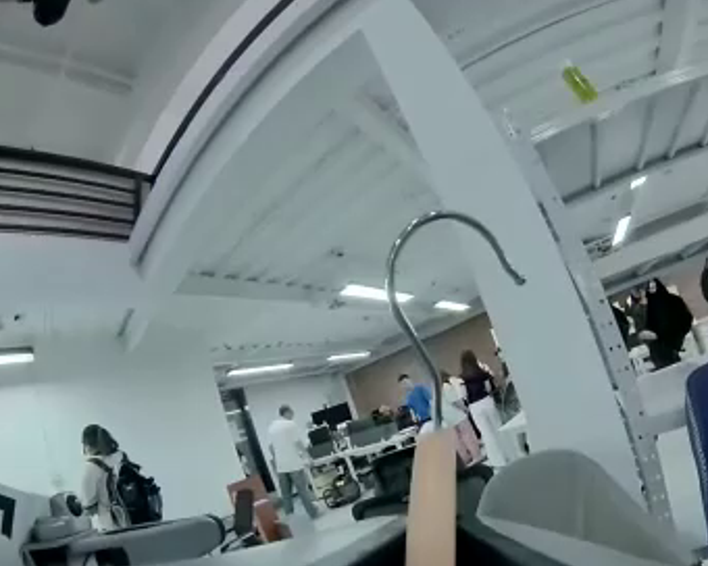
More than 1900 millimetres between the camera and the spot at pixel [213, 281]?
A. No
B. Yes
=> B.
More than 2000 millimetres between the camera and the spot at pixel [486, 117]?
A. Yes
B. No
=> B.
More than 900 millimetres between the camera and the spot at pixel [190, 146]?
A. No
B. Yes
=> B.
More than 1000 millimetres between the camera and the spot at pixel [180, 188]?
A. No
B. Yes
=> B.
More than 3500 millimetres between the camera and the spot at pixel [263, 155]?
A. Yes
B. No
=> B.
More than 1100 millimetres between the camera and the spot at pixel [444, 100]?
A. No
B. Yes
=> A.
